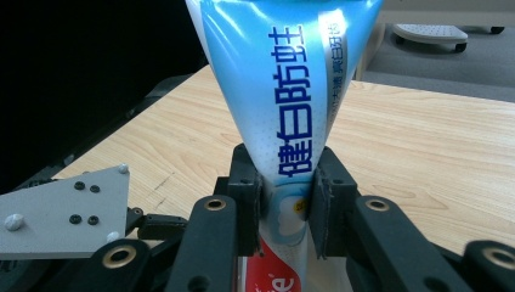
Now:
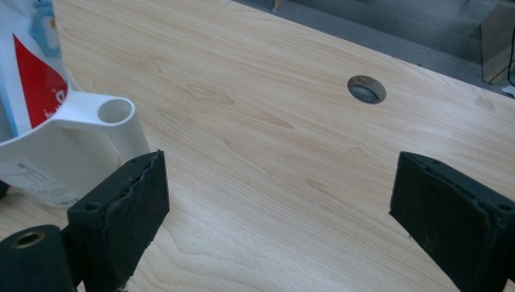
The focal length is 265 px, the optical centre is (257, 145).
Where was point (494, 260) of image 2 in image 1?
on the gripper
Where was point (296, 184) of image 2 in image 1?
out of view
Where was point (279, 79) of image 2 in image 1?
[492, 169]
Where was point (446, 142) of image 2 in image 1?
out of view
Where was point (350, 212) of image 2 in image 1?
out of view
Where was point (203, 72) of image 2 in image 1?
[385, 168]
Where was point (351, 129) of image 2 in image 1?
out of view
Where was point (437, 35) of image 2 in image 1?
out of view
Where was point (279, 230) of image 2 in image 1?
out of view
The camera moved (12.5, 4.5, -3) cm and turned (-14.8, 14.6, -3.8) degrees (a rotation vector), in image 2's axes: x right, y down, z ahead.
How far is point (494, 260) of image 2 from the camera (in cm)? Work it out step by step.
In image 1: it moves with the camera, so can't triangulate
Estimated depth ≈ 6.1 cm
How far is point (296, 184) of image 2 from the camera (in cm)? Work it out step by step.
In image 1: out of view, so can't triangulate
Estimated depth ≈ 25.1 cm
